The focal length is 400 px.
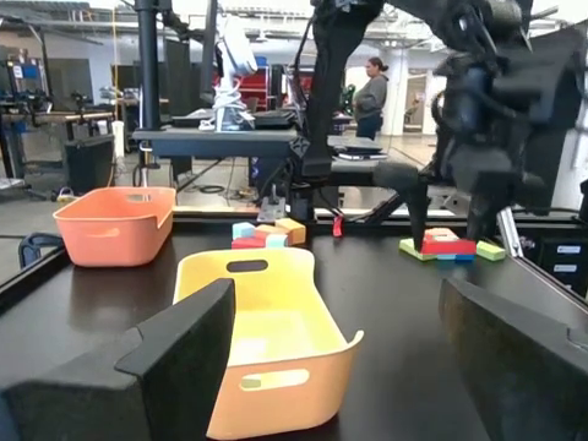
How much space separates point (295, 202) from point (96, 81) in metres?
4.54

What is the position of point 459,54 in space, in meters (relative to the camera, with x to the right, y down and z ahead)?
(0.175, -0.175, 0.413)

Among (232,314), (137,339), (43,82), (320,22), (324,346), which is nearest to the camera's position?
(137,339)

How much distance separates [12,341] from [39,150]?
5.06 meters

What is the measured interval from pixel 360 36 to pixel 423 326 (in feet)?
1.43

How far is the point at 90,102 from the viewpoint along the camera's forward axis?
4.35 meters

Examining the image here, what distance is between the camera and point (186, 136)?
1.11 metres

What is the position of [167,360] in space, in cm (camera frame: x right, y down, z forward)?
(-2.1, 2.3, 6.6)

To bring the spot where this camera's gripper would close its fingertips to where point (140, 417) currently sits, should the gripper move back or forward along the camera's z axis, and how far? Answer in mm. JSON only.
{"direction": "back", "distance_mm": 51}

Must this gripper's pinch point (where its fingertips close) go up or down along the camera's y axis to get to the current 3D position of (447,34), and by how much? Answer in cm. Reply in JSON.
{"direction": "up", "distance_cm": 21.7}

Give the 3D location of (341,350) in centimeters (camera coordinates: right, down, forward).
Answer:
(3.3, 9.1, 27.3)

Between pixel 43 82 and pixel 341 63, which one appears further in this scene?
pixel 43 82

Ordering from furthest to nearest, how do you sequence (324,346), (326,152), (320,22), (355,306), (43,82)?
(43,82), (326,152), (320,22), (355,306), (324,346)

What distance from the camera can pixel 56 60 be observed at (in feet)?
13.66

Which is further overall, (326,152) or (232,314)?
(326,152)

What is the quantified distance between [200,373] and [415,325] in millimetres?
423

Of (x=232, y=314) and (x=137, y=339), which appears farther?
(x=232, y=314)

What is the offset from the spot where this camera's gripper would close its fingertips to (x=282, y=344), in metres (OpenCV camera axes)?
(-0.025, 0.108, 0.299)

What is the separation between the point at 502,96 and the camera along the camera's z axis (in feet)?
1.24

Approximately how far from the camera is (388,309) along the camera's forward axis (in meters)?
0.49

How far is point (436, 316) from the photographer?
18.91 inches

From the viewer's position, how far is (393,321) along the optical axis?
46.6 centimetres

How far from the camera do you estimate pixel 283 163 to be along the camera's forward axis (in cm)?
75.0

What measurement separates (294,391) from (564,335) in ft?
0.76

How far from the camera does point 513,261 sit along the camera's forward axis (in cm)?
66.0

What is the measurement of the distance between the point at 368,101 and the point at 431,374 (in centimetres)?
411.2

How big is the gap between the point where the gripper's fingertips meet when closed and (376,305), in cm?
41.6
